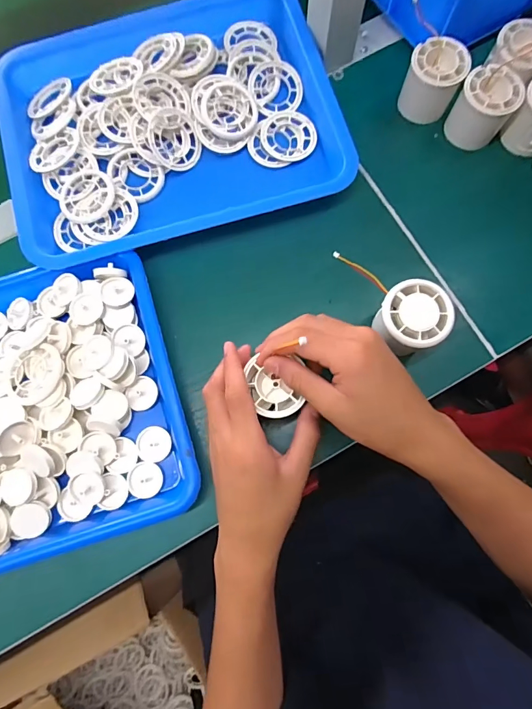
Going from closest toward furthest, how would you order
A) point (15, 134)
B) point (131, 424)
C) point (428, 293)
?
point (428, 293) < point (131, 424) < point (15, 134)

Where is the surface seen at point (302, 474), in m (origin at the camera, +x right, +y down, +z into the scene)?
(0.029, 0.094, 0.315)

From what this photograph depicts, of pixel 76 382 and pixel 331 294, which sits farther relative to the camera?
pixel 331 294

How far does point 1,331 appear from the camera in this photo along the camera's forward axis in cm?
38.7

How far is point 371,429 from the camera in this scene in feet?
0.928

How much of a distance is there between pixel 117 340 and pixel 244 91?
0.283m

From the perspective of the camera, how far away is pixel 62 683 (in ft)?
2.528

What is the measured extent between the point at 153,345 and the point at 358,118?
33.7cm

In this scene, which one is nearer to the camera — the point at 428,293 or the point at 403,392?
the point at 403,392

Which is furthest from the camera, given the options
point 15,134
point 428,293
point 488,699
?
point 15,134

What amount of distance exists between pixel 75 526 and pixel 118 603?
0.411m

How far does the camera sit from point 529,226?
1.523ft

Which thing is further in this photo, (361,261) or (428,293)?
(361,261)

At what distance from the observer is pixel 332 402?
0.291m

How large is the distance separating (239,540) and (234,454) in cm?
6.5

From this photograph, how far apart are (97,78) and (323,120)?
0.242m

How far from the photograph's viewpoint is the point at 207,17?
450 millimetres

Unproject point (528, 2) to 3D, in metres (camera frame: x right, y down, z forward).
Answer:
(0.281, -0.377, 0.429)

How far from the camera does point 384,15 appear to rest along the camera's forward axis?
44.8cm

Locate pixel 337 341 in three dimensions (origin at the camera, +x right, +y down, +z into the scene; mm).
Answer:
(50, -9, 282)

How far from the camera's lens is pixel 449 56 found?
38.5 cm

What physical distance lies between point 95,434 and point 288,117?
1.209 ft

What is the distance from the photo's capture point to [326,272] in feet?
1.459
